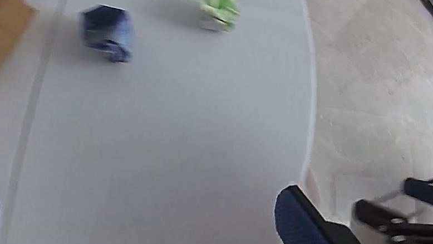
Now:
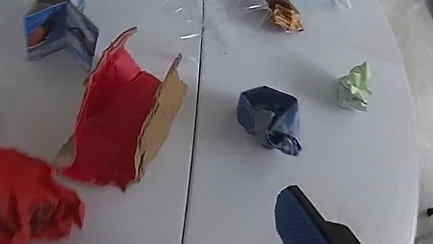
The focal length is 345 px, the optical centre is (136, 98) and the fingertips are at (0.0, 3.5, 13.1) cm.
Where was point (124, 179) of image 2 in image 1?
out of view
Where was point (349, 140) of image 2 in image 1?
[209, 58]
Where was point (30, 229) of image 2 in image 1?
out of view
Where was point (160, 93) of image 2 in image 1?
out of view
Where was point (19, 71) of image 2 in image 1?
out of view
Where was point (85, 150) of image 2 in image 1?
out of view
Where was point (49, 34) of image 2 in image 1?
out of view
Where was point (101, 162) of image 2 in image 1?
out of view
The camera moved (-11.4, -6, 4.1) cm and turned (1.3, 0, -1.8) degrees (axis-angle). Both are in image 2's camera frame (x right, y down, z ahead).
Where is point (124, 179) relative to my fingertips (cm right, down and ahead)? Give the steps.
In image 1: out of view, so can't triangulate
Depth ≈ 20.2 cm
Right of the camera = (x - centre x) · depth / focal length = (124 - 136) · 20.2 / 345 = -0.7 cm
Down from the camera = (y - centre y) · depth / focal length = (179 - 98) · 20.2 / 345 = 4.7 cm
Offset = (right, down, depth) - fingertips = (-0.7, 4.7, 20.2) - (0.0, 3.5, 13.1) = (-0.7, 1.2, 7.1) cm
Would closing now pinch that exact spot? no
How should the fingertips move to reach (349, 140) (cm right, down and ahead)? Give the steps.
In image 1: (209, 58)
Lens distortion: too large to triangulate
Depth ≈ 24.7 cm
Right of the camera ≈ 17.8 cm
Down from the camera ≈ 3.5 cm
Offset = (right, down, depth) - fingertips = (17.8, 3.5, 24.7) - (0.0, 3.5, 13.1) = (17.8, 0.0, 11.6) cm
Would closing now pinch that exact spot? no
